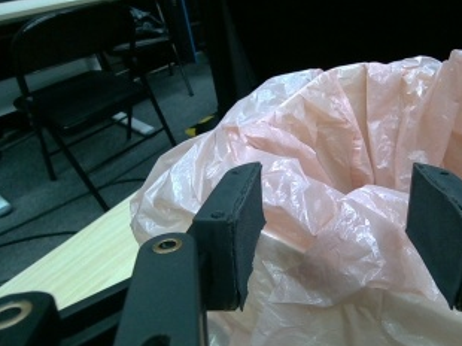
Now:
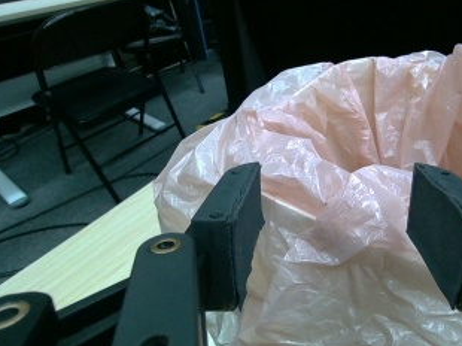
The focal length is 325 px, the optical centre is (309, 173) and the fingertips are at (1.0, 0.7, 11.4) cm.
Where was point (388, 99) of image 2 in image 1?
[381, 107]
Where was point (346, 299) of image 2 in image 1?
[340, 344]
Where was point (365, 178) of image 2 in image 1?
[360, 204]
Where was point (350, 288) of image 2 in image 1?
[345, 332]
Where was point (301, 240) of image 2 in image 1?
[289, 277]
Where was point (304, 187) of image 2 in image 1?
[290, 217]
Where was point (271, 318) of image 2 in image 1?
out of view
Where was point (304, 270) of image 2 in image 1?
[293, 312]
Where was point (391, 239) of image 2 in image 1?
[390, 278]
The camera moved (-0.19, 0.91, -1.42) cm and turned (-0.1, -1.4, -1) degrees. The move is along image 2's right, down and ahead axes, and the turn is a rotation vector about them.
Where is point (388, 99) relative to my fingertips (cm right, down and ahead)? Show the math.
In image 1: (381, 107)
Lens distortion: small
Corrected for the turn = (381, 107) rotated by (0.1, 1.4, 1) degrees = (391, 107)
Shift in y = 107 − 99 = 8 px, too small to triangulate
Depth ≈ 24.3 cm
Right of the camera = (x − centre x) × depth ÷ focal length = (388 − 309) × 24.3 ÷ 325 = 5.9 cm
Down from the camera = (y − centre y) × depth ÷ focal length = (99 − 173) × 24.3 ÷ 325 = -5.5 cm
From the fingertips = (right, down, depth) − fingertips = (5.9, -5.5, 24.3) − (1.0, 0.7, 11.4) = (4.9, -6.2, 12.9) cm
Between the fingers? no
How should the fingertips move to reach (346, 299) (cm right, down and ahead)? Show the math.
In image 1: (340, 344)
Lens distortion: small
Corrected for the turn = (340, 344) rotated by (0.1, 1.4, 1) degrees = (345, 344)
Shift in y = 344 − 299 = 45 px
Pixels from centre = 344 − 173 = 171 px
Depth = (focal length × move down − pixels from centre × move ahead) ÷ shift = (325 × 0.91 − 171 × (-1.42)) ÷ 45 = (295.75 − (-242.82)) ÷ 45 = 538.57 ÷ 45 = 12.0 cm
Right of the camera = (x − centre x) × depth ÷ focal length = (346 − 309) × 12.0 ÷ 325 = 1.4 cm
Down from the camera = (y − centre y) × depth ÷ focal length = (299 − 173) × 12.0 ÷ 325 = 4.7 cm
From the fingertips = (right, down, depth) − fingertips = (1.4, 4.7, 12.0) − (1.0, 0.7, 11.4) = (0.4, 4.0, 0.6) cm
Between the fingers? no
